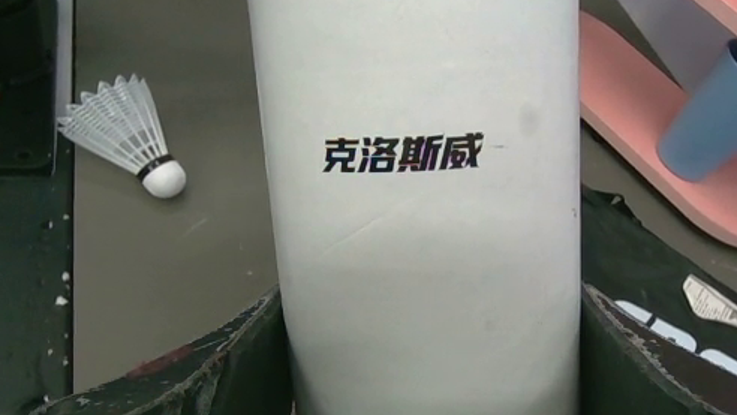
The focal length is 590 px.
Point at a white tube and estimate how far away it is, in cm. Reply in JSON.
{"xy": [414, 5], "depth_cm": 8.9}
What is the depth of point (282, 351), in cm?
12.8
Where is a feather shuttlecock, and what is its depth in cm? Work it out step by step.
Location: (114, 123)
Edges: (114, 164), (154, 104)
Span in the image = sqrt((154 - 114)^2 + (164 - 104)^2) = 72 px
Actual span ≈ 4.8 cm
Depth = focal length * actual span / span in the image = 590 * 4.8 / 72 = 39.3 cm
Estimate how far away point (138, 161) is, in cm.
38.9
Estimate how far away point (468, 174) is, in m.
0.10
